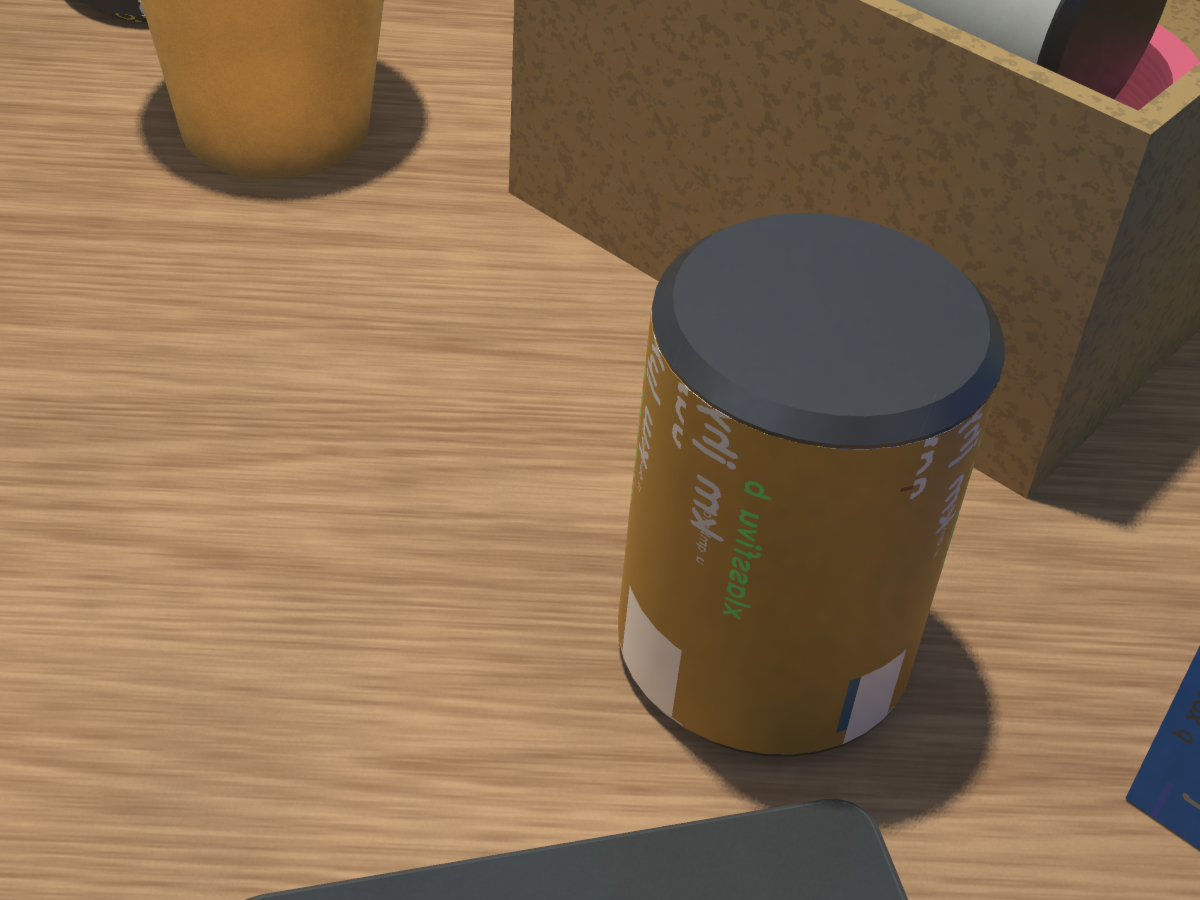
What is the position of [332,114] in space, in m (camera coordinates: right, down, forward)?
(-0.087, -0.109, 0.545)

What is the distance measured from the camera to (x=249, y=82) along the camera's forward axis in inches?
20.59

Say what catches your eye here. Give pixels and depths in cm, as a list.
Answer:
- can [799, 476]: 33.2 cm

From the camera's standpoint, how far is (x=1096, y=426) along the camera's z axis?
489 millimetres

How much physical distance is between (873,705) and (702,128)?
17.9cm

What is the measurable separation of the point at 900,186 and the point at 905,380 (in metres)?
0.124

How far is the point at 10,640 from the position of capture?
0.411 m

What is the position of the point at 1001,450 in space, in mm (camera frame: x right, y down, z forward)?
(111, 0, 466)

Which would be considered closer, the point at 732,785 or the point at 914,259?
the point at 914,259

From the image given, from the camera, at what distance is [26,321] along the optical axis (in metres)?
0.496

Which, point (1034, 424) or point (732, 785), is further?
point (1034, 424)

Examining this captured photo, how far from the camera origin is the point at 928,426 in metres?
0.328

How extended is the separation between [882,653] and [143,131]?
32.9cm

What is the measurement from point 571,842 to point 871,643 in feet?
0.262

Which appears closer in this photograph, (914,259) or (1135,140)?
(914,259)

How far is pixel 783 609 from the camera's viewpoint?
35.9 centimetres

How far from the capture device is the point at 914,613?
37.7 cm

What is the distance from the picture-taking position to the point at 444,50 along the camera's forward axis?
0.619 meters
